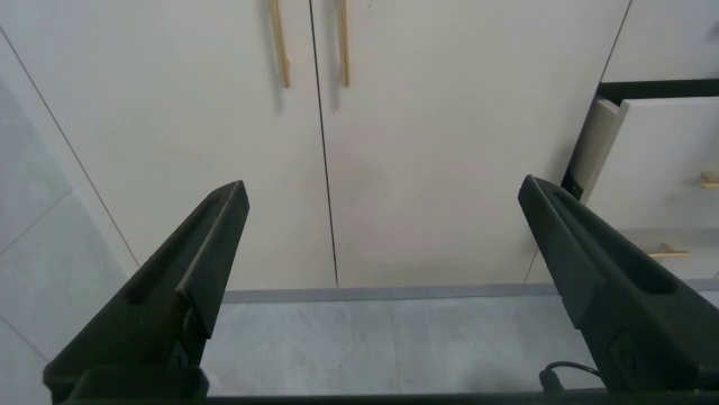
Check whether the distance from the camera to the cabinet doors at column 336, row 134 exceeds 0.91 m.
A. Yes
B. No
B.
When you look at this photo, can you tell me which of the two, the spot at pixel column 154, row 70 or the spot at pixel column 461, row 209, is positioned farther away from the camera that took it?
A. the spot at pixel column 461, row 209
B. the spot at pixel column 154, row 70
A.
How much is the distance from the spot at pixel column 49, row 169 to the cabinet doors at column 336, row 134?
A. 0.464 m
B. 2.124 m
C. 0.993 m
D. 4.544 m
A.
